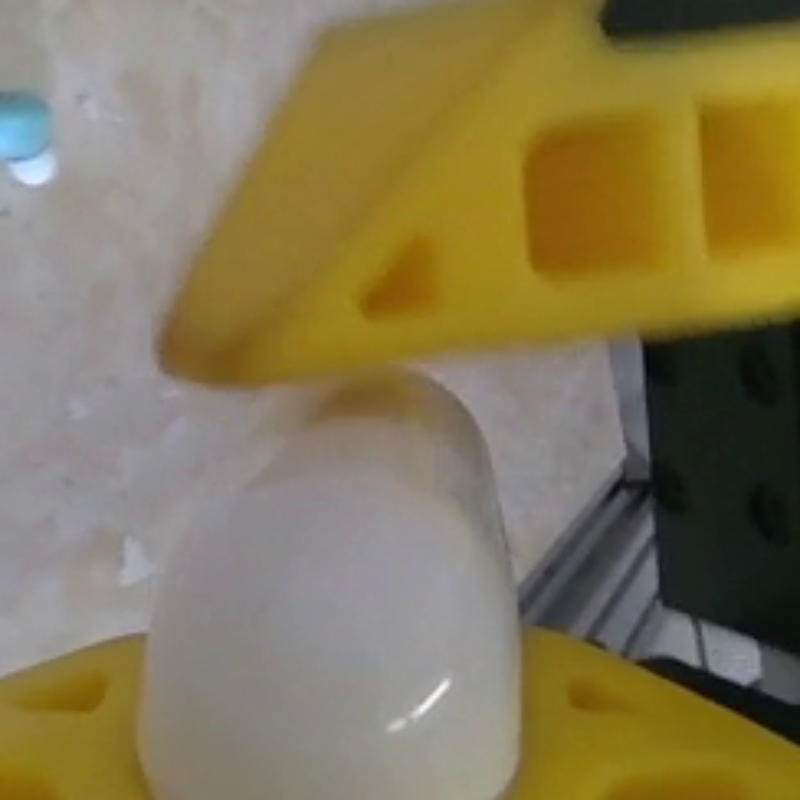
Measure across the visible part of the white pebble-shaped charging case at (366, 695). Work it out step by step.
Actual size ≈ 2.1 cm
Endpoints: (142, 695), (522, 695)
Size in the image = 522 - 142 = 380 px
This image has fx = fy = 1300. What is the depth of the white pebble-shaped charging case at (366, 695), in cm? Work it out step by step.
Distance from the camera = focal length × actual size / size in the image = 1300 × 2.1 / 380 = 7.2 cm
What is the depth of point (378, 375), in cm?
8.9
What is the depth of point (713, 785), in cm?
7.1
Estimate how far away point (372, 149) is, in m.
0.088
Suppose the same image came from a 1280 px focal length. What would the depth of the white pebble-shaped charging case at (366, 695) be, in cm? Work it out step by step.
Distance from the camera = focal length × actual size / size in the image = 1280 × 2.1 / 380 = 7.1 cm
